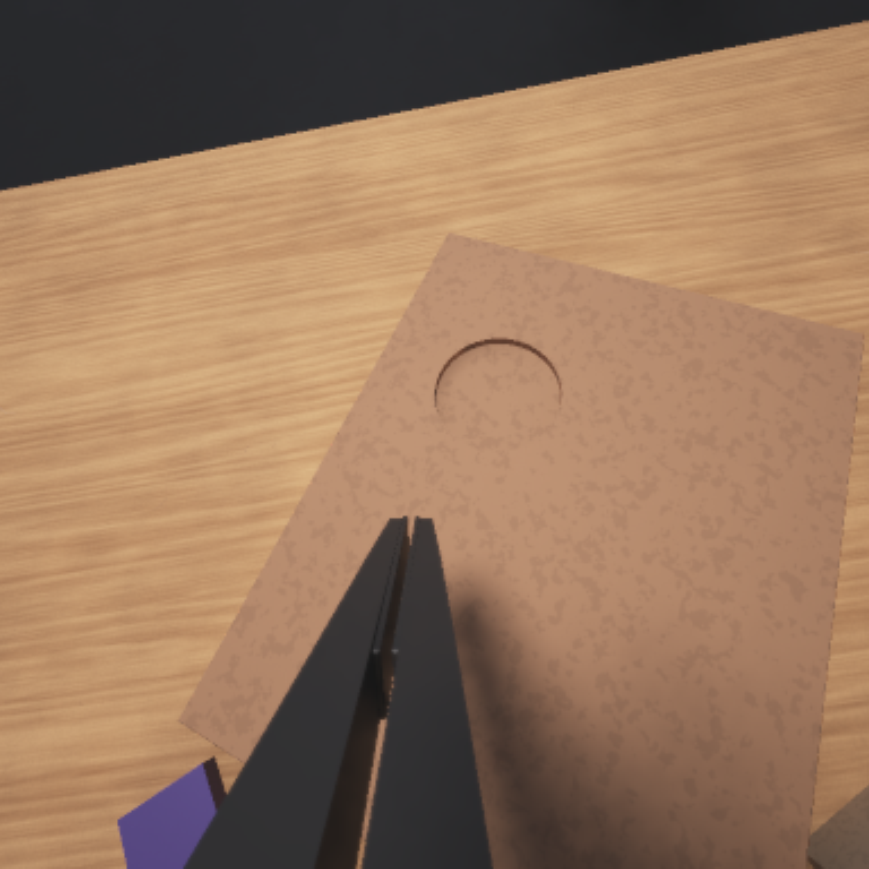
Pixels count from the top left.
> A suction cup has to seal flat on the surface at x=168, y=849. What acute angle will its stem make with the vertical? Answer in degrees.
0°
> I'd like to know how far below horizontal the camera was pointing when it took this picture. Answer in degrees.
67°
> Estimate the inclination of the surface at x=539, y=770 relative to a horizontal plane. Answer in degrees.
0°
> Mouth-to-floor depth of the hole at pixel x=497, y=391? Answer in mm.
3mm
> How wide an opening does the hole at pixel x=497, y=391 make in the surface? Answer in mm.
42mm
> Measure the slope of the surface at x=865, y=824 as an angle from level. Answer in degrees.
90°
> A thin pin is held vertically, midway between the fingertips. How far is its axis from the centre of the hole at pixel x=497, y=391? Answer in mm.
57mm
